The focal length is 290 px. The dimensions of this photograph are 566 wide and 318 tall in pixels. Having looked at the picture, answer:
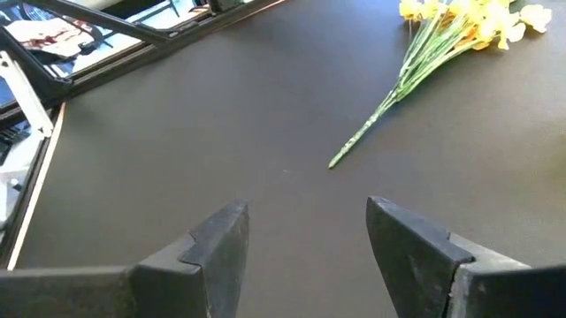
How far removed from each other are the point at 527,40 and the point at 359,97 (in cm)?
18.5

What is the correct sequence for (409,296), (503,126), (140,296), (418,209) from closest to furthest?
(140,296)
(409,296)
(418,209)
(503,126)

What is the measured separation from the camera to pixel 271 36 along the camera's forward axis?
474 mm

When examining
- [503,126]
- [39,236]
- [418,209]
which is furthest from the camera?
[39,236]

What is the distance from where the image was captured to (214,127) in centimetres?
35.0

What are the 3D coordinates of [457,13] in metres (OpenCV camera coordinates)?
(0.185, -0.161, 0.314)

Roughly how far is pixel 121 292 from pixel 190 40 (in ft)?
1.988

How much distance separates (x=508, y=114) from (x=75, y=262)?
0.415m

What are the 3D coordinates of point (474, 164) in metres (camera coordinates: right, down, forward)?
(0.144, 0.004, 0.222)

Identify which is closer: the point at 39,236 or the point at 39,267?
the point at 39,267

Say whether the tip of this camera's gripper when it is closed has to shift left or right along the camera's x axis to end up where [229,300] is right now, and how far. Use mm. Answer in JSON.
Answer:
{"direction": "left", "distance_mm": 27}

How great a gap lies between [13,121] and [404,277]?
0.716m

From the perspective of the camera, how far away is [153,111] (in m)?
0.419

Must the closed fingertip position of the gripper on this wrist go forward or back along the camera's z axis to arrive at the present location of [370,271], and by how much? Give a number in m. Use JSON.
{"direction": "forward", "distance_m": 0.083}

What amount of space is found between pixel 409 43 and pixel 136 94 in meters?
0.421

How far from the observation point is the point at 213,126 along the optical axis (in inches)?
13.87

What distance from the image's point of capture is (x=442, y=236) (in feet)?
0.239

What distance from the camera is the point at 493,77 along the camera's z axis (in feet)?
0.912

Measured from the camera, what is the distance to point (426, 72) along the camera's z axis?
28.7cm

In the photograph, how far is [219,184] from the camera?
0.933 ft

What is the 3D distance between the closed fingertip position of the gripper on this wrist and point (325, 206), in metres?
0.129

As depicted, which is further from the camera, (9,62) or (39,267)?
(9,62)

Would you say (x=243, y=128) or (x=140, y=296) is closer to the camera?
(x=140, y=296)

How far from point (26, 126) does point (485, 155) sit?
700 mm

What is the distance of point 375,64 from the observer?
34.4 cm

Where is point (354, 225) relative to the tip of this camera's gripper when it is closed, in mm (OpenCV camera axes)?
(38, 31, 108)

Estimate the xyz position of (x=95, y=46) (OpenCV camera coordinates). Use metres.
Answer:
(-1.519, -0.889, 2.228)
